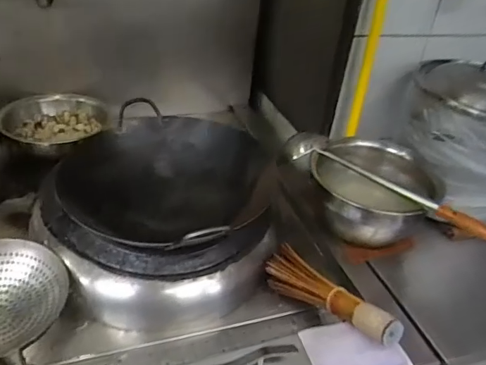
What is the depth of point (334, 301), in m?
0.824
